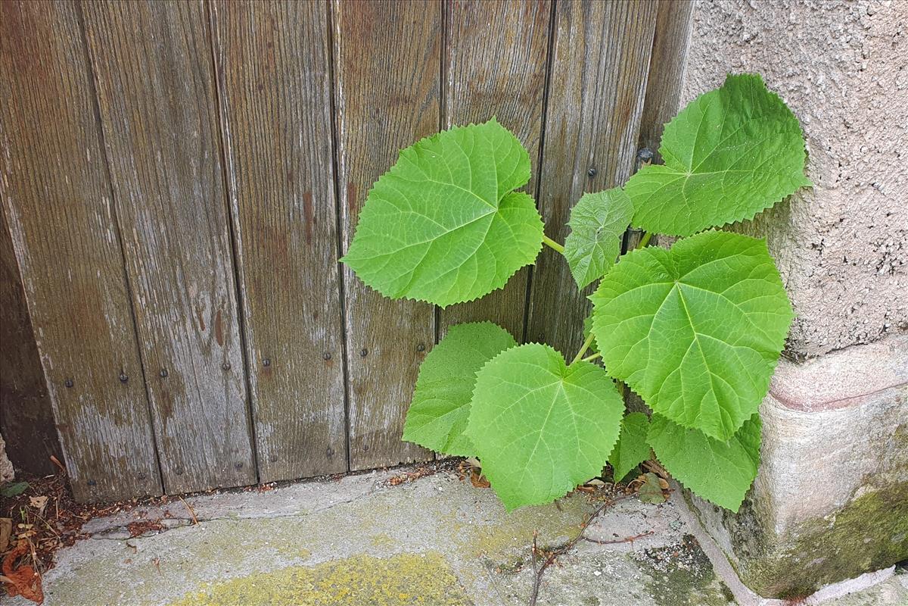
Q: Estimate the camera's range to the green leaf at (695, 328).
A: Close to 36.2 inches.
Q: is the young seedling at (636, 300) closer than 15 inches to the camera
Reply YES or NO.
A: NO.
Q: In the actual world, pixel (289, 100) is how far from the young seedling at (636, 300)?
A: It comes to 15.9 inches.
